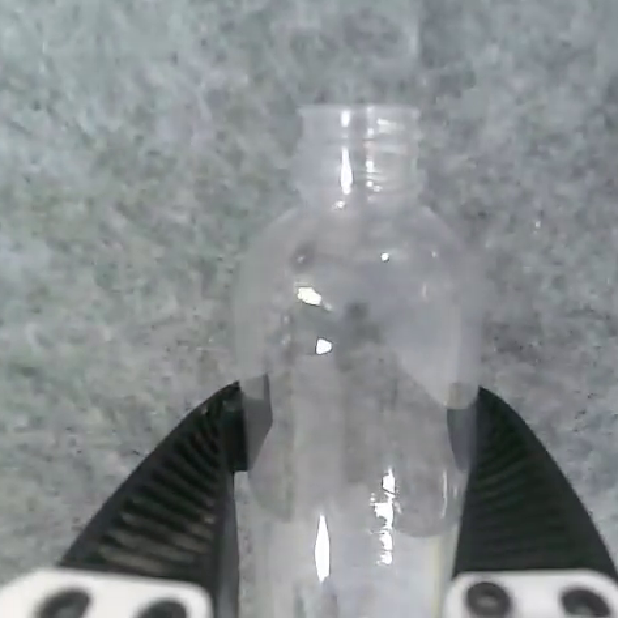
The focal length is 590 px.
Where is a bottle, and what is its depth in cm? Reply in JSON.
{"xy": [356, 303], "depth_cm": 11.5}
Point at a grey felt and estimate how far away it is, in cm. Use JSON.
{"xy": [118, 127], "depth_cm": 11.0}
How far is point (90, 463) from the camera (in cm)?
13.4
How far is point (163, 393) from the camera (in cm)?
12.9
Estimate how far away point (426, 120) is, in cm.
11.1
